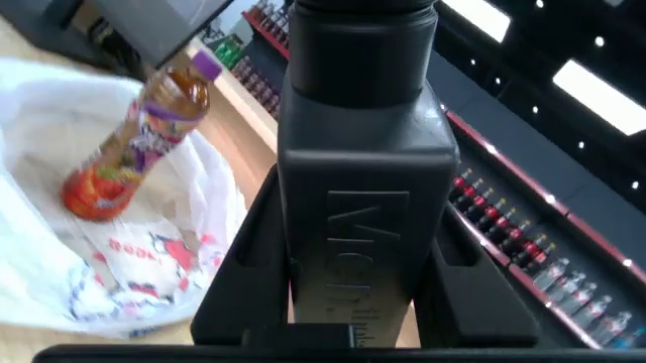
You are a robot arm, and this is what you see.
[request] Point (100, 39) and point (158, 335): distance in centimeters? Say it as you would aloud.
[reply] Seventy-three centimetres
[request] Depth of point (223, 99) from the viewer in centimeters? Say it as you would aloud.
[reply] Seventy-one centimetres
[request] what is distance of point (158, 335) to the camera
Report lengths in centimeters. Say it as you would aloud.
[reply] Thirty-two centimetres
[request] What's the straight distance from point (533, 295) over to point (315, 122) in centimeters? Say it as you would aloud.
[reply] Two hundred nine centimetres
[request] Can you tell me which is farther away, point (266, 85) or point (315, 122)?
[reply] Point (266, 85)
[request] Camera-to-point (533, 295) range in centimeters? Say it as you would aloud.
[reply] One hundred seventy-three centimetres
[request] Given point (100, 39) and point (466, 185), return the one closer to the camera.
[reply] Point (100, 39)
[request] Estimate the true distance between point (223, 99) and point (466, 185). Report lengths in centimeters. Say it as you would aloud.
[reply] One hundred fifty-eight centimetres
